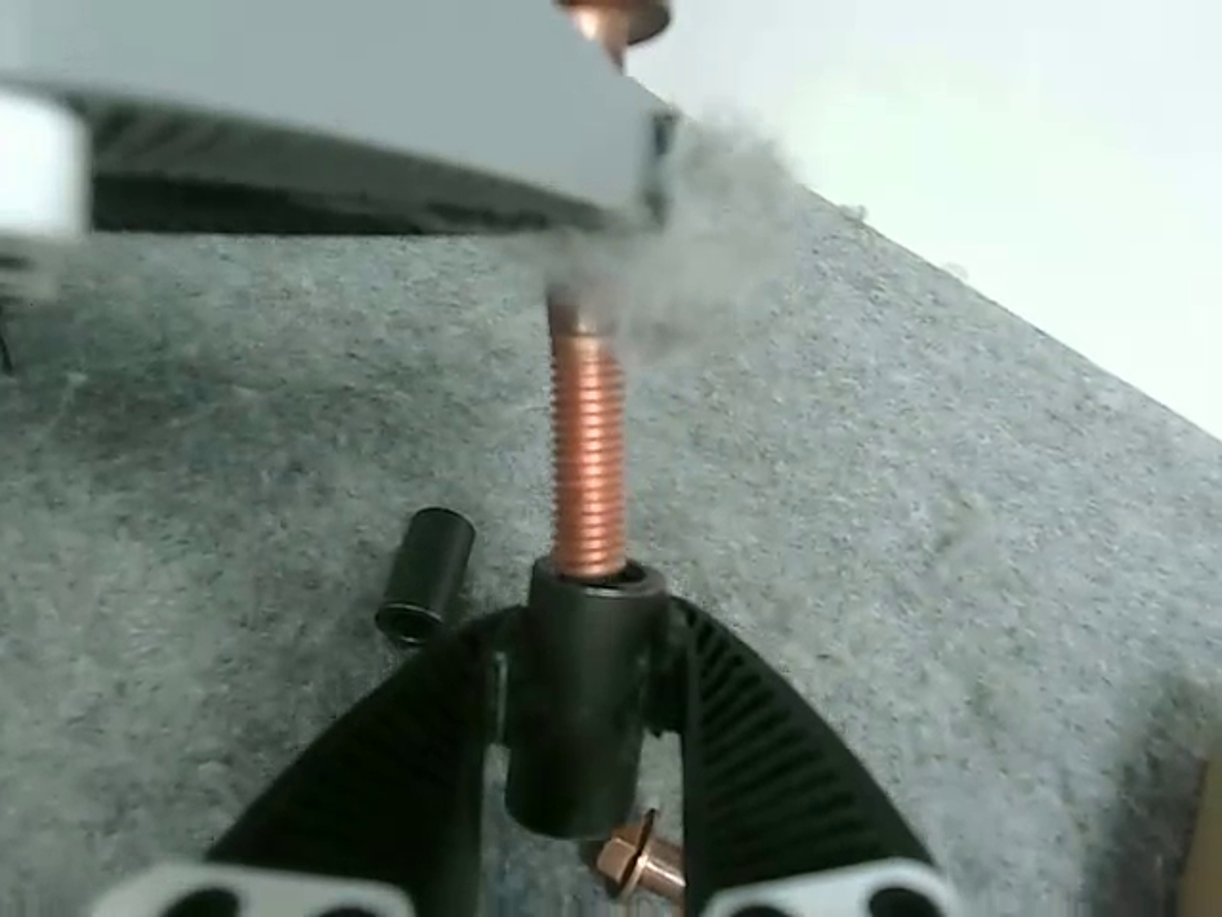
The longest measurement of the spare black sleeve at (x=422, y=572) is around 37 mm.
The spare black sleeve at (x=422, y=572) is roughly 18 mm across.
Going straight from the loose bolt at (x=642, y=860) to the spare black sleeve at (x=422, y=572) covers 84 mm.
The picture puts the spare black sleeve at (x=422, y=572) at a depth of 211 mm.
